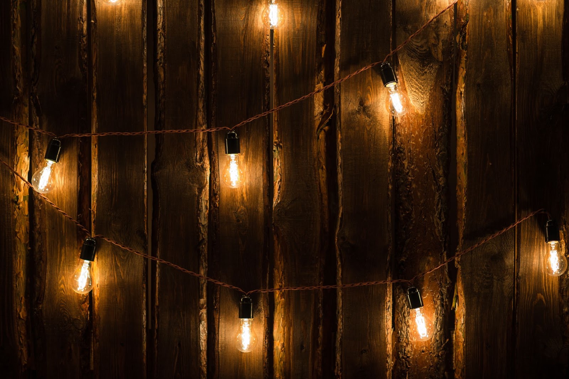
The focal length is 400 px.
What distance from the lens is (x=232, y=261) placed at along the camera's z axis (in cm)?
227

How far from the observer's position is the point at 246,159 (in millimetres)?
2256

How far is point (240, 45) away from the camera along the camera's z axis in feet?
7.36

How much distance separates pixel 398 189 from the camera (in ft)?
7.48

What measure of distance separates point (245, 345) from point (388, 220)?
3.43ft

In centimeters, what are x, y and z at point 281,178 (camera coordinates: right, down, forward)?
(-2, -6, 226)

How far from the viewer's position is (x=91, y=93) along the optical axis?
231 centimetres

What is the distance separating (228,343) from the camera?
229 centimetres

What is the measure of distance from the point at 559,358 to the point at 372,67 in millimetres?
1969

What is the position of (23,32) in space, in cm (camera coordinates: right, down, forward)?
(-151, -90, 232)

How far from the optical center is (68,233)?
2.28m

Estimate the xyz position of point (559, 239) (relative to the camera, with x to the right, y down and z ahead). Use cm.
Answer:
(153, 28, 223)

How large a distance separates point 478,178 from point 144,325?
2065 millimetres

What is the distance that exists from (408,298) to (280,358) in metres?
0.82

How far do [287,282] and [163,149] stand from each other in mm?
1025

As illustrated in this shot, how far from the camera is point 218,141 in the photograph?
2.25 meters

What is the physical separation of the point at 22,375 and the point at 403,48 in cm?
287

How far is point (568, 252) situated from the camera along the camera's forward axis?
90.0 inches
